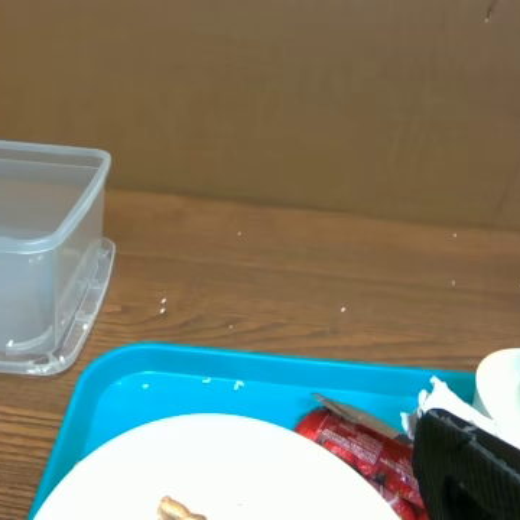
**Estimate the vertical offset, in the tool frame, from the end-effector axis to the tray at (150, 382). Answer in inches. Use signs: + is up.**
-5.8

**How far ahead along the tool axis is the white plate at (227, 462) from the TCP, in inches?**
4.5

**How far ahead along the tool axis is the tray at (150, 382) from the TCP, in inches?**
7.4

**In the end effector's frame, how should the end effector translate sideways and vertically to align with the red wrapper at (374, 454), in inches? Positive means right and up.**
4.2, -5.9

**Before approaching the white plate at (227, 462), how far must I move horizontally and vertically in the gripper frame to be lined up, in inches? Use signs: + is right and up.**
0.8, -5.7

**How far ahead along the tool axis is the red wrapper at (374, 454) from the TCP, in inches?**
4.9

